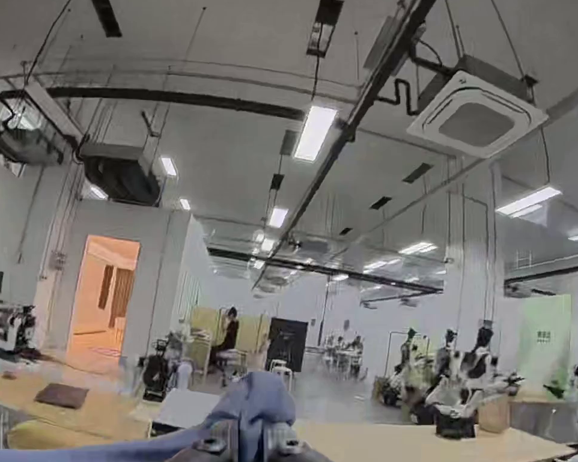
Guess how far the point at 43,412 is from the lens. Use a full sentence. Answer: The estimated depth of the point at 43,412 from the camera is 1.10 m.
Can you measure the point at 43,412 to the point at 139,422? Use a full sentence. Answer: The point at 43,412 and the point at 139,422 are 0.46 m apart.
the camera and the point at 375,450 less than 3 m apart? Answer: Yes.
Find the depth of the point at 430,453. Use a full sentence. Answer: The distance between the lens and the point at 430,453 is 1.38 m.
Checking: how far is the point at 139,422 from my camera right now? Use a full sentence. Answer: The camera sees the point at 139,422 at a depth of 1.33 m.
